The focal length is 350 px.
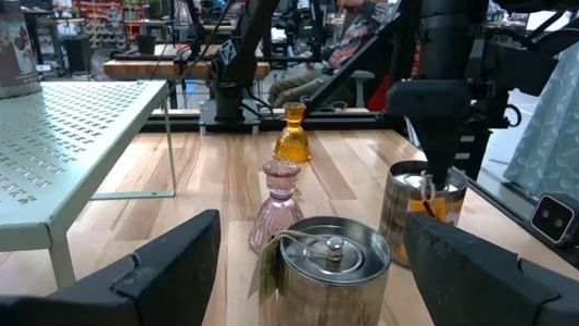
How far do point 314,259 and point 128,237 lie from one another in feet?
0.869

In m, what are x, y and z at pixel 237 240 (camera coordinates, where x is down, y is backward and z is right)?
(0.092, -0.412, -0.062)

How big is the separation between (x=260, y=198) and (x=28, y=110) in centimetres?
28.9

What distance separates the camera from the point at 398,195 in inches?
13.78

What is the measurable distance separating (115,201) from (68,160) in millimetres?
269

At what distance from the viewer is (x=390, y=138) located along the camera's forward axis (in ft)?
2.497

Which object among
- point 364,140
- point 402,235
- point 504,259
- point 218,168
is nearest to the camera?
point 504,259

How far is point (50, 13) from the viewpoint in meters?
3.359

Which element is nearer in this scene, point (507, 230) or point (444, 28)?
point (444, 28)

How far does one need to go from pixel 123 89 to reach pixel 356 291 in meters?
0.359

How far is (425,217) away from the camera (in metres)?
0.098

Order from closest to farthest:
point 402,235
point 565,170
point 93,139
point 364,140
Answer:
point 93,139
point 402,235
point 364,140
point 565,170

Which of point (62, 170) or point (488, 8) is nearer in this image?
point (62, 170)

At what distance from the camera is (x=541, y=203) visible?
0.440 m

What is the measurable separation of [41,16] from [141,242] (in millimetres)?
4020

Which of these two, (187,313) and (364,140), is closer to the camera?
(187,313)

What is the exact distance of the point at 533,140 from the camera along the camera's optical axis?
253.1 cm

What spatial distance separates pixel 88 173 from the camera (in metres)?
0.211

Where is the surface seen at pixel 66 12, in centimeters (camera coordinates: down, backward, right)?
(-149.8, -346.3, -221.9)

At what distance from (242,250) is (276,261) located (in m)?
0.144

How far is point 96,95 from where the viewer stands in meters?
0.397

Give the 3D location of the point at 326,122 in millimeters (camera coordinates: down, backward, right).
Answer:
(-91, -792, 82)

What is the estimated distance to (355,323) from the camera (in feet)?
0.772
